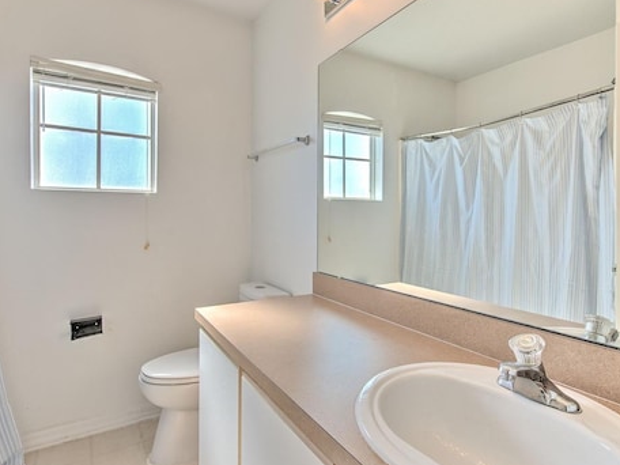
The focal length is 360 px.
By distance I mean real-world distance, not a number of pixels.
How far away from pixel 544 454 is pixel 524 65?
35.2 inches

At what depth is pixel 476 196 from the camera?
3.57 ft

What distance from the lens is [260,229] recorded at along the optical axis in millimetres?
2253

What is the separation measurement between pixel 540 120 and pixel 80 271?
6.93ft

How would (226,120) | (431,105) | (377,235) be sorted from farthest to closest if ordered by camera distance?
(226,120)
(377,235)
(431,105)

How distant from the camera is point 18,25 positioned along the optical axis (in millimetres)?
1705

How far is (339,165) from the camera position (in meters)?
1.61

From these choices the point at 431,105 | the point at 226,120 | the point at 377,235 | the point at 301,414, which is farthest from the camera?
the point at 226,120

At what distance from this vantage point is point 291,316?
130 cm

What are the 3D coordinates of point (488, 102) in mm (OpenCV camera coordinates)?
(513, -374, 1037)

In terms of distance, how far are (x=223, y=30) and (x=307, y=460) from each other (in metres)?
2.37

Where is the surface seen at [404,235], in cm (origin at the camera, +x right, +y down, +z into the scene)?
(34, 1, 131)

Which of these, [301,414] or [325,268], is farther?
[325,268]

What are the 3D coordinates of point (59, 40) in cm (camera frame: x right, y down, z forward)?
(-130, -99, 180)

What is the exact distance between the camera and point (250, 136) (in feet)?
7.68

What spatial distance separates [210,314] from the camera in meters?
1.31

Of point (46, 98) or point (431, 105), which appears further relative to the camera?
point (46, 98)

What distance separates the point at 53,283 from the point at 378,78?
186 cm

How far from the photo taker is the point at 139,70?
199 centimetres

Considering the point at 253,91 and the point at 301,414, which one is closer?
the point at 301,414

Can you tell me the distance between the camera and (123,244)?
6.51 ft

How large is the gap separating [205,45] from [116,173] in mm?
956

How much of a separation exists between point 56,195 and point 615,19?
223 cm
